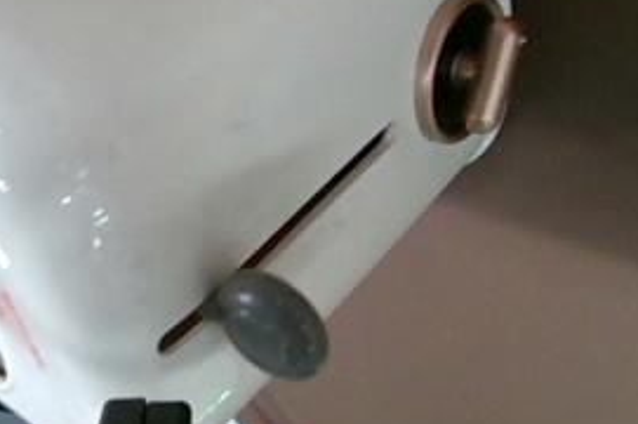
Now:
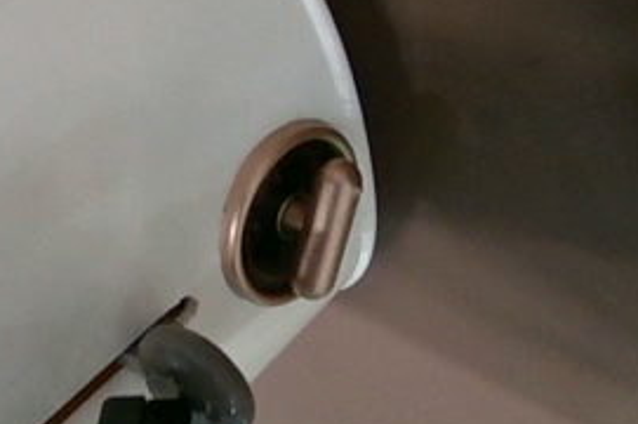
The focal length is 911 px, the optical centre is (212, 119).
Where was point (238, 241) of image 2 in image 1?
[430, 81]
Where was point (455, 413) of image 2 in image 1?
[546, 288]
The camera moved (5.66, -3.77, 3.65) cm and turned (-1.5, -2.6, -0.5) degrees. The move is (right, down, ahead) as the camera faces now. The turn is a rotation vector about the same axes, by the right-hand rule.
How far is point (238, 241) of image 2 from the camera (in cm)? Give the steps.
Same point in image 1: (430, 81)
Lens distortion: small
Corrected for the turn = (430, 81) rotated by (1.5, 2.6, 0.5) degrees = (475, 59)
Shift in x = 475 - 238 = 237 px
Pixels from centre = 475 - 212 = 263 px
Depth = (focal length × move right - pixels from centre × move ahead) / shift = (911 × 5.66 - 263 × 3.65) / 237 = (5156.26 - 959.95) / 237 = 4196.31 / 237 = 17.7 cm
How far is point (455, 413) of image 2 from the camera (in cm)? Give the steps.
Same point in image 1: (546, 288)
Lens distortion: small
Corrected for the turn = (546, 288) rotated by (1.5, 2.6, 0.5) degrees = (591, 269)
Shift in y = 269 - 413 = -144 px
Pixels from centre = 269 - 119 = 150 px
Depth = (focal length × move down - pixels from centre × move ahead) / shift = (911 × (-3.77) - 150 × 3.65) / (-144) = (-3434.47 - 547.5) / (-144) = -3981.97 / (-144) = 27.7 cm
